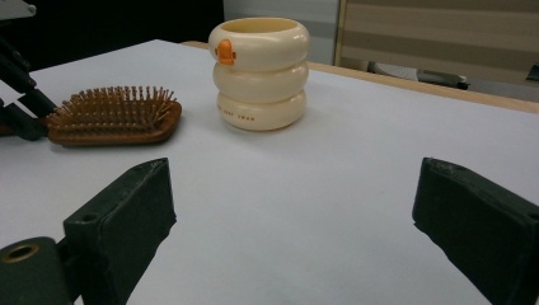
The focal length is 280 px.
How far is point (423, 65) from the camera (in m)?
1.294
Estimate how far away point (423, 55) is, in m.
1.271
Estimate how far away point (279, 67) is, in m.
0.261
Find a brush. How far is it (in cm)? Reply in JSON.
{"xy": [116, 117], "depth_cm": 28.0}
